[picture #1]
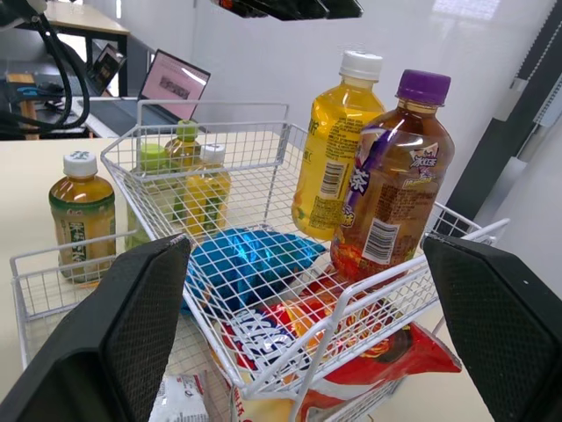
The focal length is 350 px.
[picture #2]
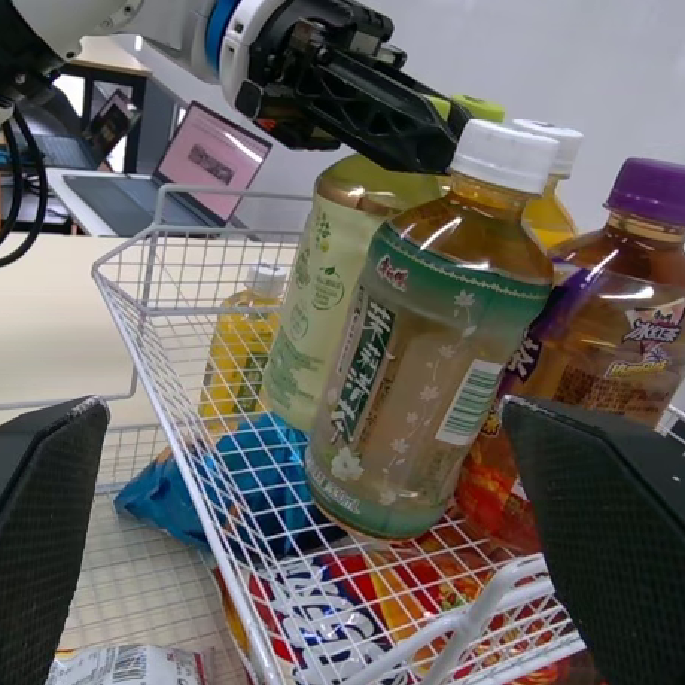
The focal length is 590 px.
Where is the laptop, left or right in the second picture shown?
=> Left.
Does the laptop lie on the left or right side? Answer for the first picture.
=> Left.
